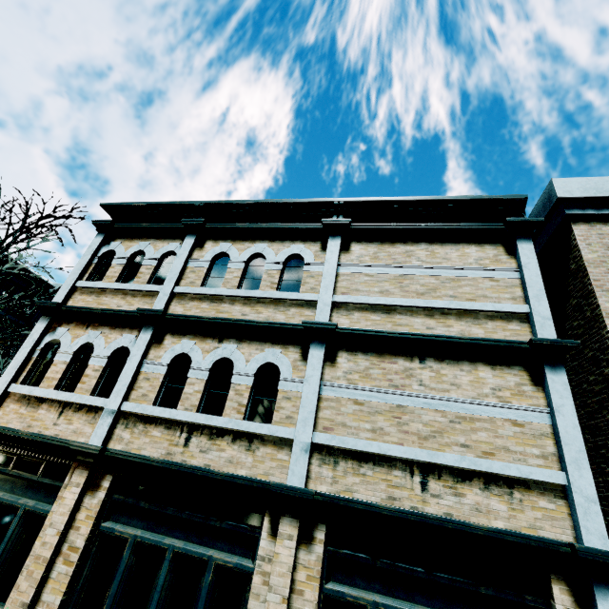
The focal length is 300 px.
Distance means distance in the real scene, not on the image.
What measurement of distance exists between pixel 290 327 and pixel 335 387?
1.50 m

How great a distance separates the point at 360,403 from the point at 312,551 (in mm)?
2262

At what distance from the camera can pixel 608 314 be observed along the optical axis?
218 inches

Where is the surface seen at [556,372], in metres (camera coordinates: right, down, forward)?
(4.14, 1.12, 5.01)

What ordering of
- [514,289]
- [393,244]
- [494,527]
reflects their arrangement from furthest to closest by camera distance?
[393,244]
[514,289]
[494,527]

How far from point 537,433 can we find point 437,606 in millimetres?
2841

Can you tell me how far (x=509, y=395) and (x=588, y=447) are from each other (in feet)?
7.55

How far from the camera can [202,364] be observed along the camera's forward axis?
634cm

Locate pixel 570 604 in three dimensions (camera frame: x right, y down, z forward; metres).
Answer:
(3.31, 3.73, 3.79)

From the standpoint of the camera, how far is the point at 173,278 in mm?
7539

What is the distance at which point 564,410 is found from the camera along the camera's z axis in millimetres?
4711

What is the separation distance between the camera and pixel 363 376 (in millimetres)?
5664

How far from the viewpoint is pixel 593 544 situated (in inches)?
154

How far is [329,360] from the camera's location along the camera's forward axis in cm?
594

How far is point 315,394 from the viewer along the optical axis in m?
5.49

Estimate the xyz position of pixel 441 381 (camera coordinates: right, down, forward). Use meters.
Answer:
(2.42, 1.36, 5.39)

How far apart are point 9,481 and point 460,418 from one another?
8.57 meters

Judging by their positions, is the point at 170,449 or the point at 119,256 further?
the point at 119,256

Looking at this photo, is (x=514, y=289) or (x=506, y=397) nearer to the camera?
(x=506, y=397)

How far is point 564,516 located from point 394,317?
12.3 ft

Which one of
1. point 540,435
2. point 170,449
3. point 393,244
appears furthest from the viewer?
point 393,244

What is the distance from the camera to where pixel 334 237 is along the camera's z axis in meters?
7.34

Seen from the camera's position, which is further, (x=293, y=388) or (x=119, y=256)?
(x=119, y=256)
